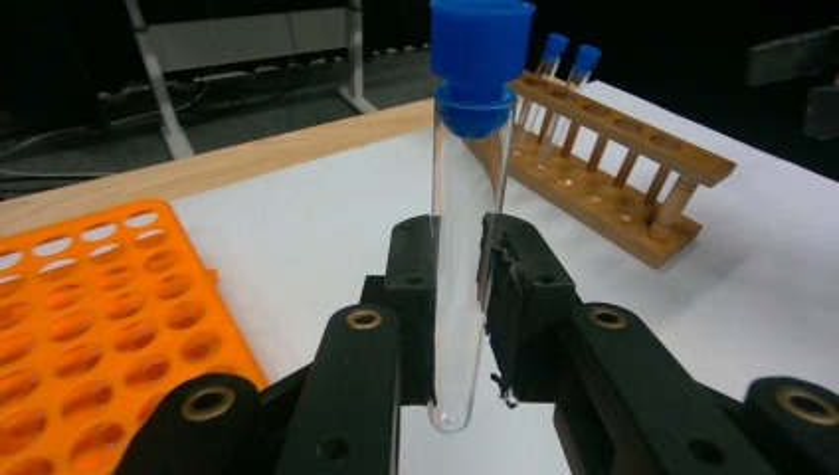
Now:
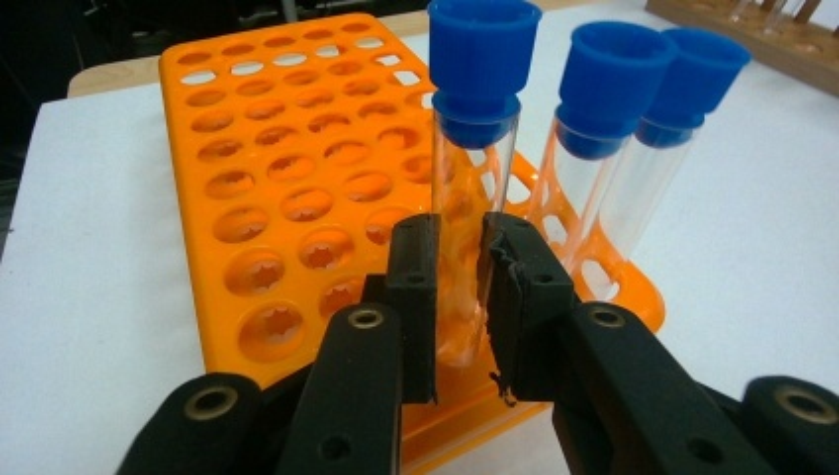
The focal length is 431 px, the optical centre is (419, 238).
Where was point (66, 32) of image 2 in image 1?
out of view
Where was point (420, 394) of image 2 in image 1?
on the gripper
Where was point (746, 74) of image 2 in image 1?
[524, 206]
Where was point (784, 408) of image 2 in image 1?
on the gripper
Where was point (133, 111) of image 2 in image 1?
out of view
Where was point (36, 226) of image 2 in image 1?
out of view
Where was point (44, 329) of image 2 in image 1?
out of view
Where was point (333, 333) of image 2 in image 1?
on the gripper
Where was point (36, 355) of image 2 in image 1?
out of view
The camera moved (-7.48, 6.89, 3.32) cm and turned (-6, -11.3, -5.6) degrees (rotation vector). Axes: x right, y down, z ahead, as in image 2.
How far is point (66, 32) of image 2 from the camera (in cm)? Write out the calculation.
Same point in image 1: out of view, so can't triangulate
Depth by eye ≈ 105.1 cm
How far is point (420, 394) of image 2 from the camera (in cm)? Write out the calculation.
Same point in image 1: it moves with the camera, so can't triangulate
Depth by eye ≈ 8.3 cm
